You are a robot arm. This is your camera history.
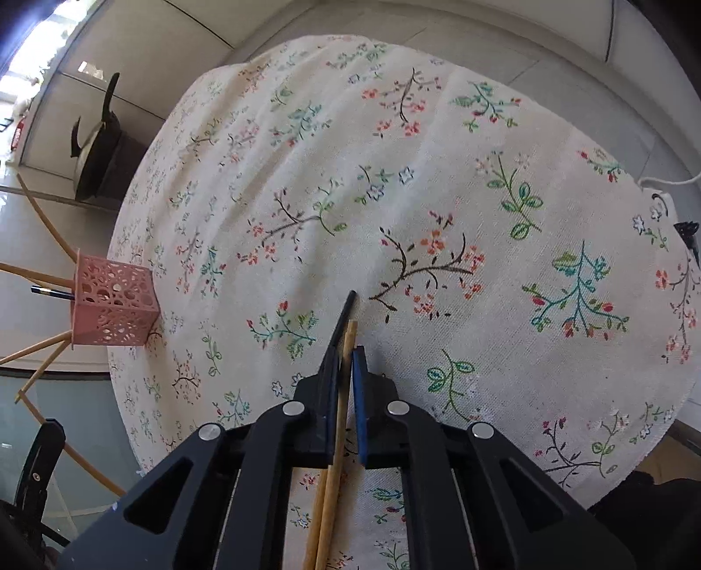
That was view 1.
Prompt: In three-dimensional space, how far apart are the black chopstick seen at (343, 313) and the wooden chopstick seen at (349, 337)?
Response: about 0.016 m

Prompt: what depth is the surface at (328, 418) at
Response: about 0.078 m

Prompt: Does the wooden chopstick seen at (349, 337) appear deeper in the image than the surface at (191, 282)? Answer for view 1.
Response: nope

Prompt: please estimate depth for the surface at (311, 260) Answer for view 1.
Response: about 0.150 m

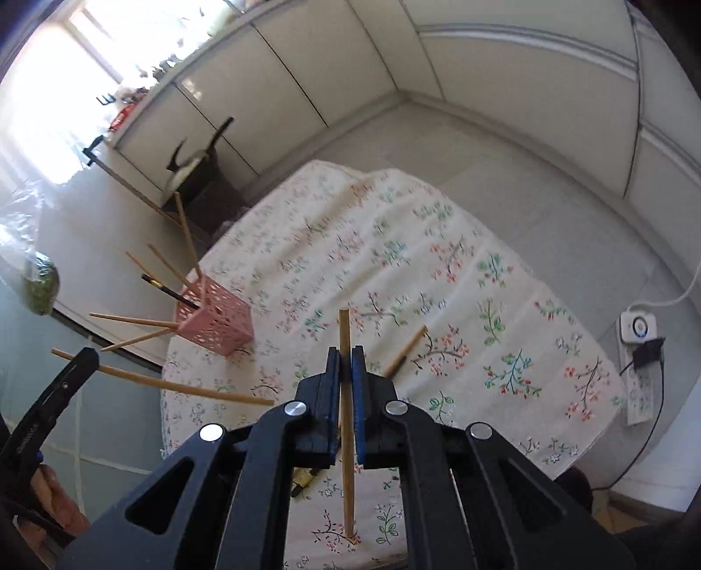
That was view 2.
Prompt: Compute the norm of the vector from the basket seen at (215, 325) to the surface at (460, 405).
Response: about 0.313 m

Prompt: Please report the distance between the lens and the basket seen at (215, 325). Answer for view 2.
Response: about 0.337 m

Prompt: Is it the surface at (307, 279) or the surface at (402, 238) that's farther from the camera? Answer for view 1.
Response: the surface at (307, 279)

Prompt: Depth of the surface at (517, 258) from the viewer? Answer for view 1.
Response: about 0.102 m

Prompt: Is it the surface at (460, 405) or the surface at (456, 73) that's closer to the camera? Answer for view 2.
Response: the surface at (460, 405)

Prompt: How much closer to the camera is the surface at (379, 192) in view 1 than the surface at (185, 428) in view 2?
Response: 0.223 m

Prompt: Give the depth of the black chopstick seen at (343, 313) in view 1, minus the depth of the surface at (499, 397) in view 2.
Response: -0.059 m

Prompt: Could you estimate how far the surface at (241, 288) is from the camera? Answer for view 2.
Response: about 0.445 m

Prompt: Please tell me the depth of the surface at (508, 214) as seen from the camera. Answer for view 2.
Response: about 0.571 m

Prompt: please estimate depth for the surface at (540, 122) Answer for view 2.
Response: about 0.458 m

